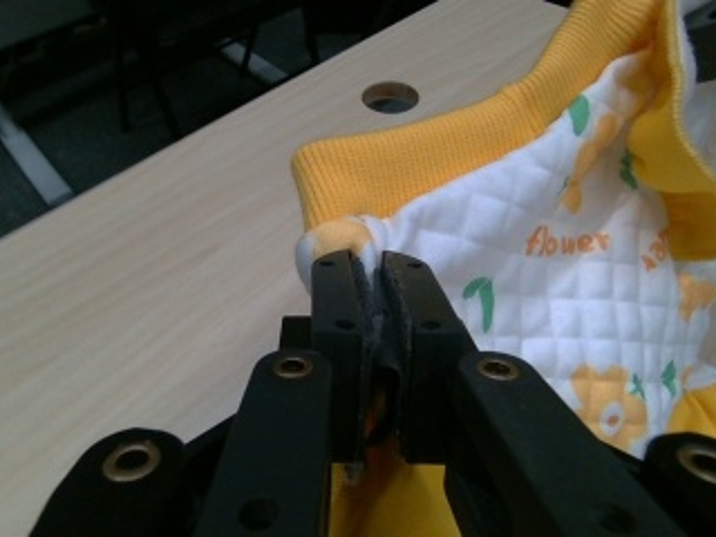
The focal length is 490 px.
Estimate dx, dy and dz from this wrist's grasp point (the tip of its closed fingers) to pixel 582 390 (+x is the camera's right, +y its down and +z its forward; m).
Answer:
(0.067, 0.032, 0.043)

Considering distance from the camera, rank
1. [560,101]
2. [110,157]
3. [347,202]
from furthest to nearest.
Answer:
[110,157]
[560,101]
[347,202]

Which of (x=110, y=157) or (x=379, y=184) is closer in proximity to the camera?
(x=379, y=184)

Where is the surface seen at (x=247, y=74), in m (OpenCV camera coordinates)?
(-0.344, -0.600, 1.475)

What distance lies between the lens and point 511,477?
5.4 cm

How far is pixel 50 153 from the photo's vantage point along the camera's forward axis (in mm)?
1257

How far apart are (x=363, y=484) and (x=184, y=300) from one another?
9.15 inches

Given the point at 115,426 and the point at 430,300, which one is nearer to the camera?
the point at 430,300

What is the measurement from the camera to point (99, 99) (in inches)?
55.79

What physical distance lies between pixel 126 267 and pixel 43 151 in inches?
48.72

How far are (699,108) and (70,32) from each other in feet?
6.008

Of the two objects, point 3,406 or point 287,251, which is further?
point 287,251

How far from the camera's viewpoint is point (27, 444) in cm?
22.9

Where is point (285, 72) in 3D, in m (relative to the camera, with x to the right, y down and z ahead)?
(-0.227, -0.608, 1.485)

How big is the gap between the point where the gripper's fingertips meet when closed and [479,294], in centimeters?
2.6

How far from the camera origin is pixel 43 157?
48.66 inches

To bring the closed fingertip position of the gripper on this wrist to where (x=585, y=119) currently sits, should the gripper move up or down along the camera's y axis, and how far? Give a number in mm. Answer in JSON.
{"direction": "up", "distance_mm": 46}

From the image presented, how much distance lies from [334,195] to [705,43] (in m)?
0.117

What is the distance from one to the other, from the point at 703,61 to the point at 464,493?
5.50 inches

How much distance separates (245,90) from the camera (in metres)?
1.416

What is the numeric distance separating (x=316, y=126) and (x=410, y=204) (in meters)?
0.320

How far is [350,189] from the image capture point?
9.9 centimetres

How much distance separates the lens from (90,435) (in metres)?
0.234

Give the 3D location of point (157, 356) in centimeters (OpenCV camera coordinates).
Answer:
(-11.2, 4.9, 26.3)

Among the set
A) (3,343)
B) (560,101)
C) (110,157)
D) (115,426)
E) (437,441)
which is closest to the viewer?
(437,441)

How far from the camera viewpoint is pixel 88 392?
24.8 centimetres

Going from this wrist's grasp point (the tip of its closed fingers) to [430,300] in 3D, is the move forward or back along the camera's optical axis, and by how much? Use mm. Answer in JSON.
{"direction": "back", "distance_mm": 33}
